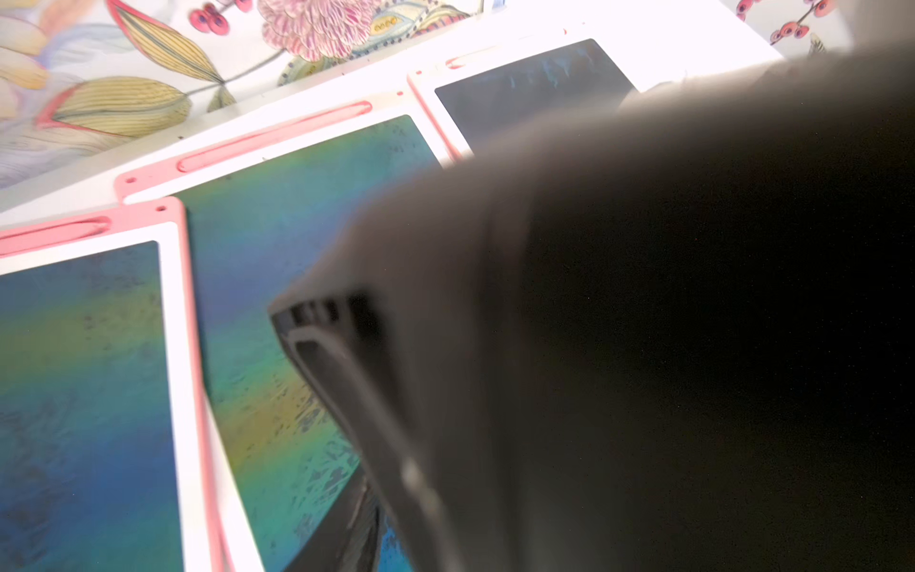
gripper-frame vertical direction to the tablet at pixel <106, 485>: Down
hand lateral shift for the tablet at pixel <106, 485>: Left 14.7 cm
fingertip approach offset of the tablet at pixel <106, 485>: 2.2 cm
